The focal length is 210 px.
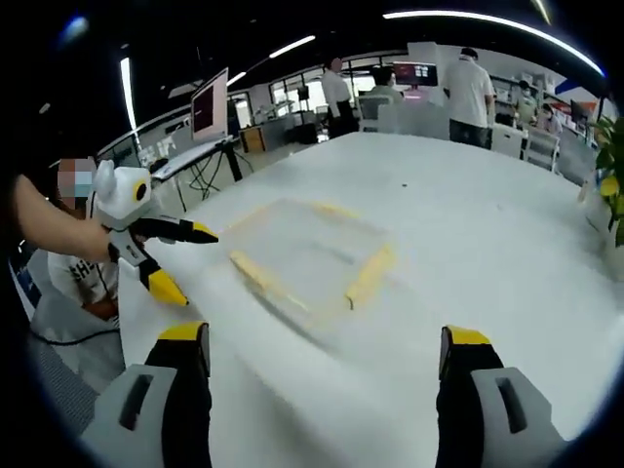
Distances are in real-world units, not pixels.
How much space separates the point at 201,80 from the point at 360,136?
5401mm

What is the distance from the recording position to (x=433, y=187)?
392mm

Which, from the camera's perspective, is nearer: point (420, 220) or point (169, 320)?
point (169, 320)

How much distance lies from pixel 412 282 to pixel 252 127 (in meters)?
5.010

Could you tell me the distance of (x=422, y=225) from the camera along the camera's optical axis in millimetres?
296

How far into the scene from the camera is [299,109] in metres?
4.399

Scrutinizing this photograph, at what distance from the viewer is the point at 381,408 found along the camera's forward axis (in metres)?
0.118

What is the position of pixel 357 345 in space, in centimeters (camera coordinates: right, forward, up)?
(3.5, 17.1, -10.1)

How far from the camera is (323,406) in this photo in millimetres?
128

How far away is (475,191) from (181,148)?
581.0cm

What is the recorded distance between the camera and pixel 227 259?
308 mm

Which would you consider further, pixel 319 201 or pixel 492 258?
pixel 319 201

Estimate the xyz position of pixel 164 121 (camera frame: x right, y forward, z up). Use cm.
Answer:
(-410.5, 364.8, 307.4)

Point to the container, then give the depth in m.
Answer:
[310,251], 0.293 m

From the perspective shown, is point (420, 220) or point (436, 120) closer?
point (420, 220)

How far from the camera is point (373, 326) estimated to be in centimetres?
18.4

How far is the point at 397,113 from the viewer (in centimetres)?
110.3

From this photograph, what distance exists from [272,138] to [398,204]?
4.776 meters
